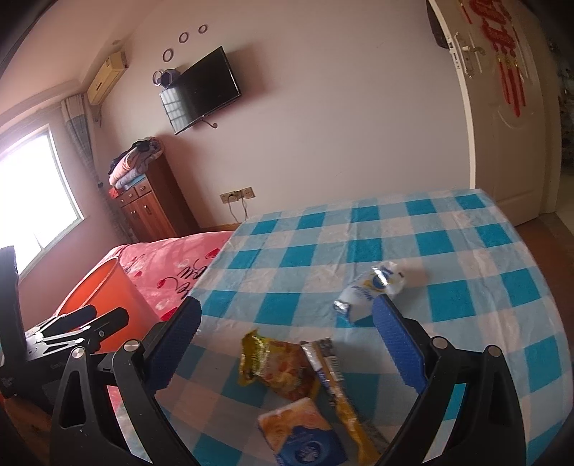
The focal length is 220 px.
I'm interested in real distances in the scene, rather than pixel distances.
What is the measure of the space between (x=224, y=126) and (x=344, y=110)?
88.8 cm

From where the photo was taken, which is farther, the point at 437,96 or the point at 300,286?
the point at 437,96

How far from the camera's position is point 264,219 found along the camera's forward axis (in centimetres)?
54.9

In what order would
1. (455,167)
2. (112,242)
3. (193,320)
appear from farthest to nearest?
(112,242), (455,167), (193,320)

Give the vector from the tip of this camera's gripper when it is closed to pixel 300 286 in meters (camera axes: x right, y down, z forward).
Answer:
(0.016, 0.036, 0.190)

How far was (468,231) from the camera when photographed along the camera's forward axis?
10.72 inches

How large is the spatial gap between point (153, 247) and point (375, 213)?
1037 millimetres

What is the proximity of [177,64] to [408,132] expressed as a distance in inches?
71.71

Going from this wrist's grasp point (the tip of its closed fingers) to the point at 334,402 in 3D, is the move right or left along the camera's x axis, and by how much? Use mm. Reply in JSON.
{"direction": "right", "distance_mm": 39}

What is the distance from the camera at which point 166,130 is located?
1.638 metres

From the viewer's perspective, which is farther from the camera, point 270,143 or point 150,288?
point 270,143

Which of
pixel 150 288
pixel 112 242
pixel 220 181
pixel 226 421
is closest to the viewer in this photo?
pixel 226 421

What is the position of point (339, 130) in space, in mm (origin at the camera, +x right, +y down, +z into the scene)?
(320, -673, 1253)

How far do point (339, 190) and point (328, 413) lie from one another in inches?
58.14

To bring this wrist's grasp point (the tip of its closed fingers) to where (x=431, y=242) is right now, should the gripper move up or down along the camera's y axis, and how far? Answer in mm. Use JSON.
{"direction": "up", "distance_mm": 28}

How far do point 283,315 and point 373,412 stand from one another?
0.173 m

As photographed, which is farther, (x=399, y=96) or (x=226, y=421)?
(x=399, y=96)

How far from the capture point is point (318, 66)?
3.403 ft

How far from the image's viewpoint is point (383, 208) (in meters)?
0.414

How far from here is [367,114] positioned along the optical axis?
113.1cm

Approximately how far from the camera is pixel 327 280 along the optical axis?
1.019 feet

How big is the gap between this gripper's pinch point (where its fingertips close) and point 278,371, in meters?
0.112

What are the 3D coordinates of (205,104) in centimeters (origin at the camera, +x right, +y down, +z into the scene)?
(-60.6, -96.8, 131.6)

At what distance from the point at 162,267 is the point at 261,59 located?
1360 millimetres

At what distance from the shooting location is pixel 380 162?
1.289 meters

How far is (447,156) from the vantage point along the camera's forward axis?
1.076 meters

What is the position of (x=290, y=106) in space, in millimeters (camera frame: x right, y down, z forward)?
(7, -845, 1255)
